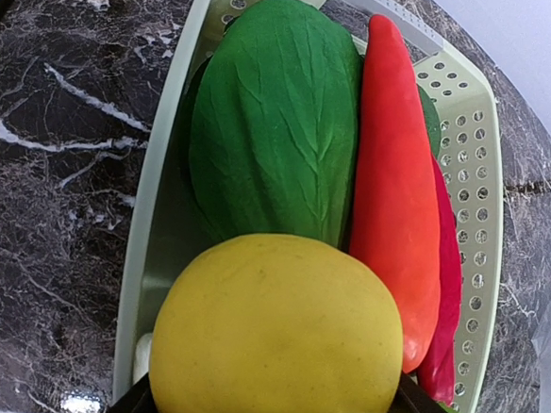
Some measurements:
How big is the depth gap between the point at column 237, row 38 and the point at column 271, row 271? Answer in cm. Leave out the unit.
5.7
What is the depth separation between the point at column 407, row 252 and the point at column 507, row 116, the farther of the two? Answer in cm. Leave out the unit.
27.0
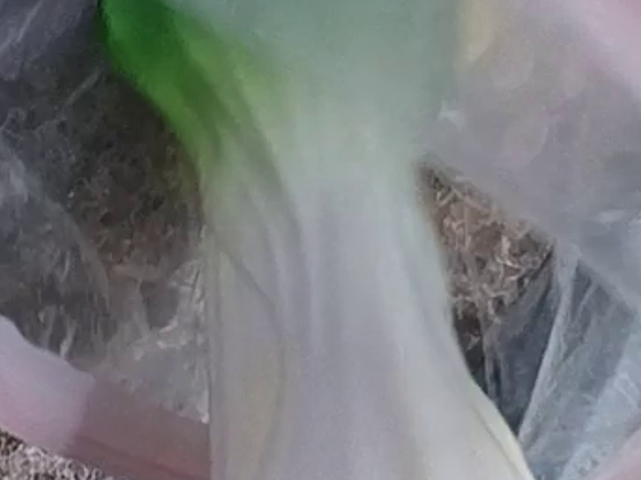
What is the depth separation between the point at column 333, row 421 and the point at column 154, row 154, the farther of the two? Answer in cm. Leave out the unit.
15.2
